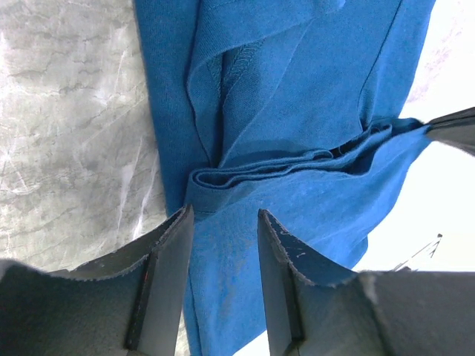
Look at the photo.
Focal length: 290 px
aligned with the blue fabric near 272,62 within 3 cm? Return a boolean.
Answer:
False
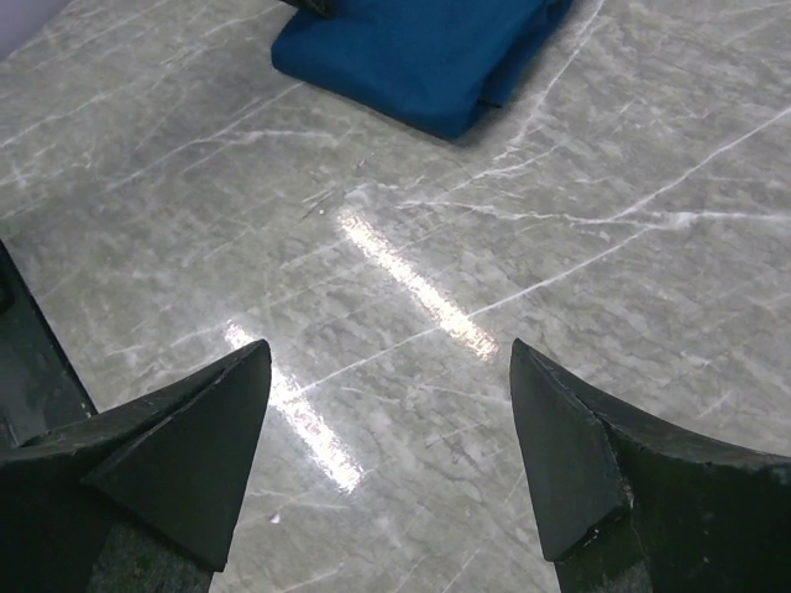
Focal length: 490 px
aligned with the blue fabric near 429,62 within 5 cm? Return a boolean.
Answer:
False
